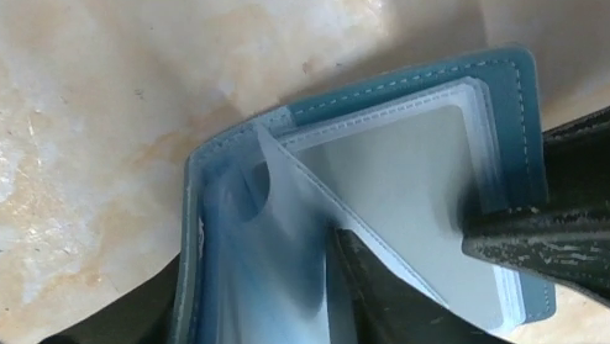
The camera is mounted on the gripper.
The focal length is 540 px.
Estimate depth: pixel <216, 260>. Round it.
5 in
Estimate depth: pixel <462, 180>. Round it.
6 in
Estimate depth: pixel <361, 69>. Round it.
5 in
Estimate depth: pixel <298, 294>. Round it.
6 in
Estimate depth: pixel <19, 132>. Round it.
5 in
